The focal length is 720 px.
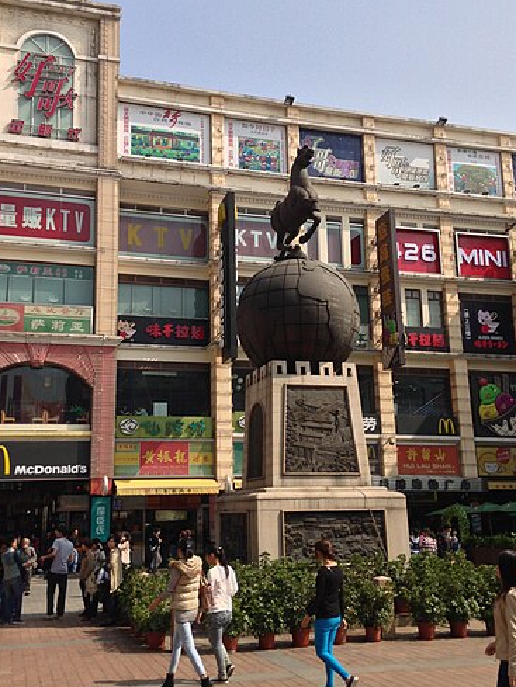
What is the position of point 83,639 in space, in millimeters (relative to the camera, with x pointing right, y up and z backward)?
(-3020, -5137, -12543)

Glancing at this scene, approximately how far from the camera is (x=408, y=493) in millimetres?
33009

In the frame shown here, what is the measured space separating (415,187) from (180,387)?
50.1ft

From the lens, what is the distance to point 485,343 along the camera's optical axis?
3446 cm

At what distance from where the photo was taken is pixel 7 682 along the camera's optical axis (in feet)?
30.3

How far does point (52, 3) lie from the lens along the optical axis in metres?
31.0

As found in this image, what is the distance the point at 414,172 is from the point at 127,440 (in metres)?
19.1

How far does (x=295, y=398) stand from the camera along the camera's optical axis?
542 inches

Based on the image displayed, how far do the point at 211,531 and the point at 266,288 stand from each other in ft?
59.9

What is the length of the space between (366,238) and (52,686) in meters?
27.5

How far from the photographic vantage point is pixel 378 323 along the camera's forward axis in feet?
107

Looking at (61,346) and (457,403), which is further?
(457,403)

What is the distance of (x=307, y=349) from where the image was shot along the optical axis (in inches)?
557

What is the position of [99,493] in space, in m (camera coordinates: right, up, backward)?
(-5.97, -5.65, -27.15)

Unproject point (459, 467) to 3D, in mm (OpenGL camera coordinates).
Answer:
(9038, -5559, -32641)

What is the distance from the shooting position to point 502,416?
33858 millimetres

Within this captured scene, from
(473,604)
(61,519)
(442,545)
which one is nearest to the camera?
(473,604)

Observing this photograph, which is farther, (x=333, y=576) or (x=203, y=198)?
(x=203, y=198)

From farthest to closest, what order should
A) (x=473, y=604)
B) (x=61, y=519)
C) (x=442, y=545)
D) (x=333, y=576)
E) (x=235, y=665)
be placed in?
(x=61, y=519) → (x=442, y=545) → (x=473, y=604) → (x=235, y=665) → (x=333, y=576)

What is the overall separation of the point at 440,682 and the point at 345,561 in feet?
13.3

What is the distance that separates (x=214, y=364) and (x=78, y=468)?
7.02 metres

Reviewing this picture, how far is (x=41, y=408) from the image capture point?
28.1 metres

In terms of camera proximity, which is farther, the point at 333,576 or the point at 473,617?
the point at 473,617
